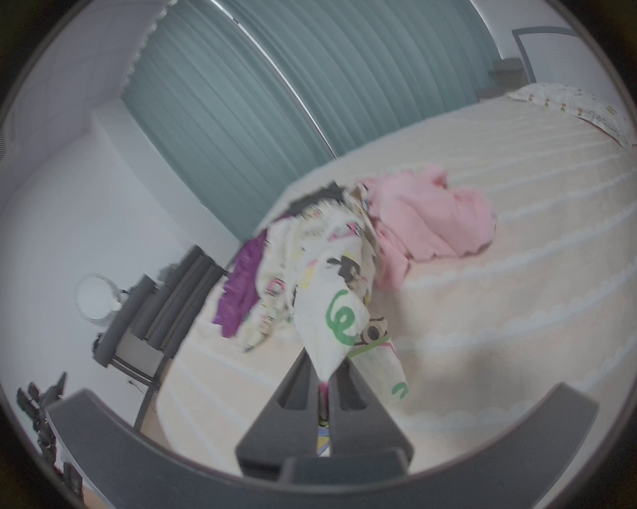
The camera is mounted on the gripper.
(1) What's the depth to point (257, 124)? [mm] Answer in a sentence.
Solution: The distance from the camera to point (257, 124) is 1193 millimetres.
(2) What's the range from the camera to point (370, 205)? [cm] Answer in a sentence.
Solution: The distance from the camera to point (370, 205) is 26.9 centimetres.
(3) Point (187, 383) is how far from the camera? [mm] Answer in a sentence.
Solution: From the viewpoint of this photo, point (187, 383) is 294 millimetres away.
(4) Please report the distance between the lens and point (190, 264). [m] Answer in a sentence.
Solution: From the lens, point (190, 264) is about 1.660 metres away.
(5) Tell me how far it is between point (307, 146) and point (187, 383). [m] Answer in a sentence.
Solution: A straight line from point (307, 146) to point (187, 383) would be 1.585 metres long.
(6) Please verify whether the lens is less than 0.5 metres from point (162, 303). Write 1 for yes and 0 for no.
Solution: 0
